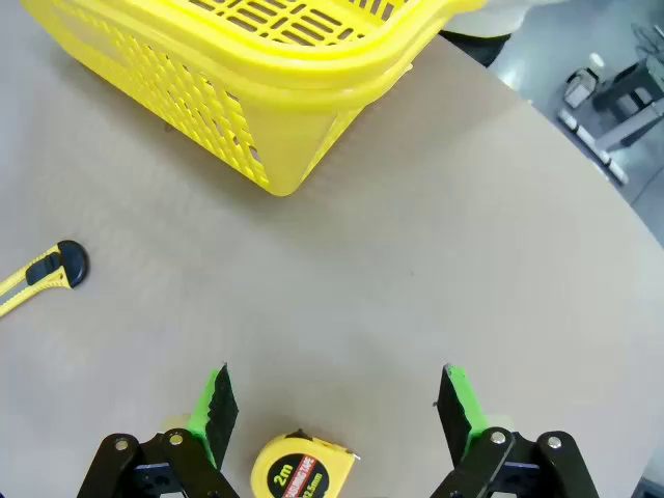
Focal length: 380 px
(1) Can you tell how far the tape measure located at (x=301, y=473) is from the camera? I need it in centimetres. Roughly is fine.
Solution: Approximately 21 cm
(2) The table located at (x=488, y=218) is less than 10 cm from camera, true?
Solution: No
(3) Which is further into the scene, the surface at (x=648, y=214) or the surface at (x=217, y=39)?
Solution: The surface at (x=648, y=214)
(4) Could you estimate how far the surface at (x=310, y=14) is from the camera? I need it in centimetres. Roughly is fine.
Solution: Approximately 30 cm
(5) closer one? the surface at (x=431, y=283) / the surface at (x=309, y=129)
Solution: The surface at (x=309, y=129)
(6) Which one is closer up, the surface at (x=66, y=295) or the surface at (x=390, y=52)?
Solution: The surface at (x=390, y=52)
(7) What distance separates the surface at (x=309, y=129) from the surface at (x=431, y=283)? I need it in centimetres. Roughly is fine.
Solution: Approximately 17 cm
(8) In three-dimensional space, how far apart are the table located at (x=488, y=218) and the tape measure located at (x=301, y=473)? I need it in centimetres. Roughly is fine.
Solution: Approximately 23 cm
